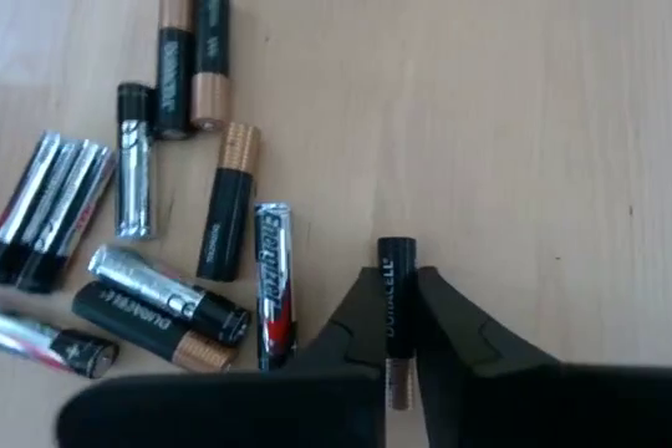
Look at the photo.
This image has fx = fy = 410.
Measured end to end, the black-and-copper battery @ (x=232, y=187) is approximately 4 cm.
The distance from the camera to the black-and-copper battery @ (x=232, y=187) is 10 cm.
